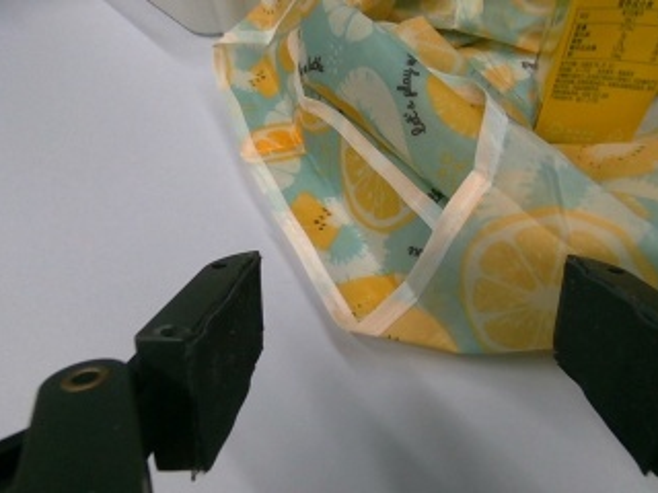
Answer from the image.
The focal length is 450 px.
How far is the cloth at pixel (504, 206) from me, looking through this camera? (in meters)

0.120 meters

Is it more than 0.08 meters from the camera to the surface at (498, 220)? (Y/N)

Y

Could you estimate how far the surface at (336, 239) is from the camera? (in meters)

0.171 meters

